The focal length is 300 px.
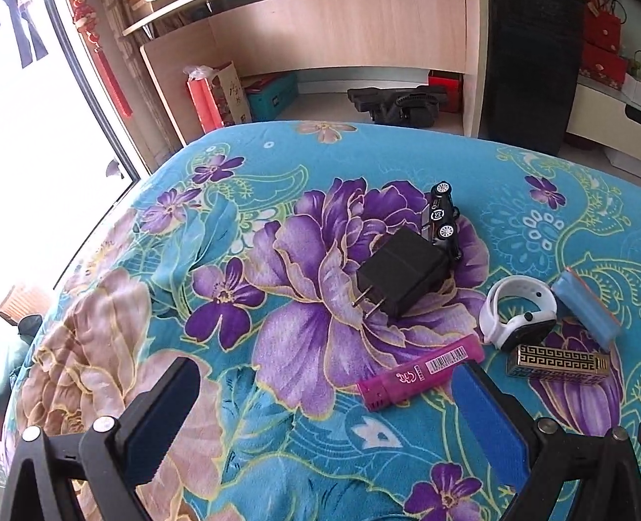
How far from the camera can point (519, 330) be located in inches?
5.77

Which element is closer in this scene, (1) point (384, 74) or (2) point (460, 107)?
(2) point (460, 107)

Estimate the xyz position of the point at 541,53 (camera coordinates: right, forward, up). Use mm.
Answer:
(768, 661, 737)

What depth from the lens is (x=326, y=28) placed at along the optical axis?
104.0cm

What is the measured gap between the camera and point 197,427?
164 millimetres

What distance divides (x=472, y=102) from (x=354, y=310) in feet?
2.931

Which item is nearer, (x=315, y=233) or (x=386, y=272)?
(x=386, y=272)

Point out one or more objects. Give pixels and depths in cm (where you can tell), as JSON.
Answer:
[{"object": "gold patterned box", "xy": [560, 361], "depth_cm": 13.6}, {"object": "pink lighter", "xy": [420, 374], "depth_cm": 16.0}, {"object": "white smartwatch", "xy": [517, 313]}, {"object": "black charger", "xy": [402, 282], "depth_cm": 18.6}, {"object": "black toy car", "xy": [443, 218], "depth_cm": 20.7}]

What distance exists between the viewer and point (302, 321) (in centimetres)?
20.4

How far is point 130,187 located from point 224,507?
165.1cm

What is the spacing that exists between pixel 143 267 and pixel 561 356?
0.341 metres

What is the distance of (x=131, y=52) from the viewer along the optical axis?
2.902 feet

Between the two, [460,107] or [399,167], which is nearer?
[399,167]

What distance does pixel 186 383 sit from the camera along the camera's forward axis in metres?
0.097

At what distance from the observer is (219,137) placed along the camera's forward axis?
0.400m

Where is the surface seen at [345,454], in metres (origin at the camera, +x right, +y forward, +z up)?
(0.014, 0.145, -0.108)

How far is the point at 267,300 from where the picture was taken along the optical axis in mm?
217

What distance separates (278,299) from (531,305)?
0.614 ft
